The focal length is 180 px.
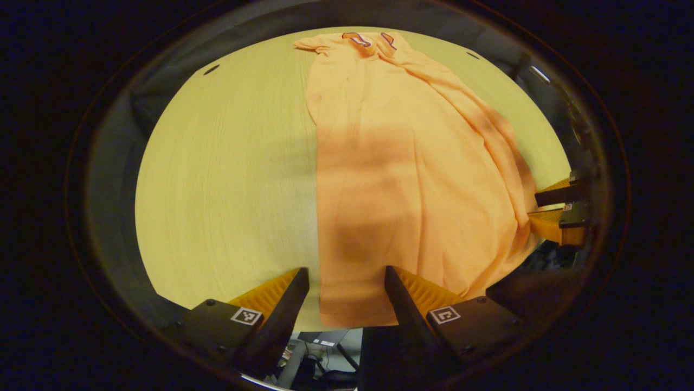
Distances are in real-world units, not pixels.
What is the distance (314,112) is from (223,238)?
174 mm

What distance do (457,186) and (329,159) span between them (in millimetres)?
128

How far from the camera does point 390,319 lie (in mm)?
128

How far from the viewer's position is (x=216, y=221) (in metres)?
0.14

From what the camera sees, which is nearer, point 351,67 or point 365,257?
point 365,257

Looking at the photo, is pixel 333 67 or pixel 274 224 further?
pixel 333 67

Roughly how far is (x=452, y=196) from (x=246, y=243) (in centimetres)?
20.2

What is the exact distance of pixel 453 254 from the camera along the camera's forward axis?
13.7 centimetres

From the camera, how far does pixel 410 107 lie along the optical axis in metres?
0.17

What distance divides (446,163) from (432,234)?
0.08m

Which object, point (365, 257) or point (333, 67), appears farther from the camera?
point (333, 67)

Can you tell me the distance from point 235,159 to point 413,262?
20.8 cm

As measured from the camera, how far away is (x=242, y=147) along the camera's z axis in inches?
6.02

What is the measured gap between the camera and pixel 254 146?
0.15 meters

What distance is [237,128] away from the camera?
15.8cm

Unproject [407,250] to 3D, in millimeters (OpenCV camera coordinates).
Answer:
(53, 51, 139)

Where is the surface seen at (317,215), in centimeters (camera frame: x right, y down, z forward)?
(-2.5, 1.7, 14.3)

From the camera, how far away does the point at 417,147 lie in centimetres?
15.5

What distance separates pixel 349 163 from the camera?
15.0 centimetres

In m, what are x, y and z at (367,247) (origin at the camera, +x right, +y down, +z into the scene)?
(0.017, 0.047, 0.140)

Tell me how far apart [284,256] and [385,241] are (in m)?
0.09
